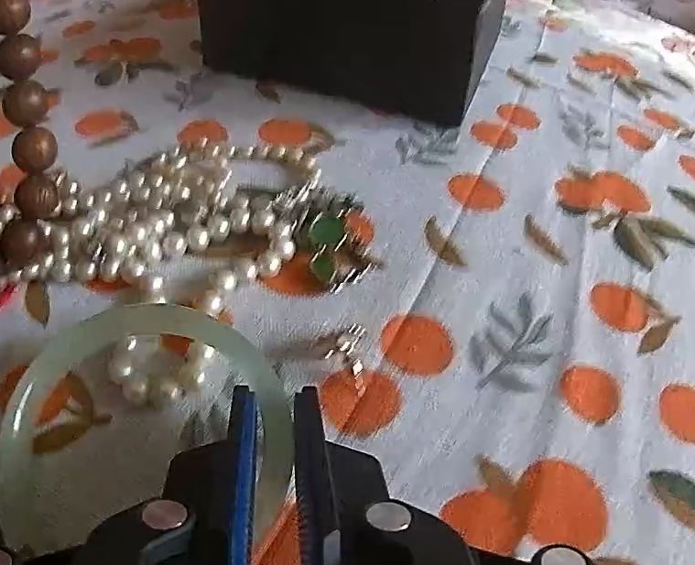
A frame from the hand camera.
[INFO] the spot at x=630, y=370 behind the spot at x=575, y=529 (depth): 3.3 cm
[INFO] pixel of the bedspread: x=690, y=290
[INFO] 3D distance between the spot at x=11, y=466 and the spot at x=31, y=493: 0.8 cm
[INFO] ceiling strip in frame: No
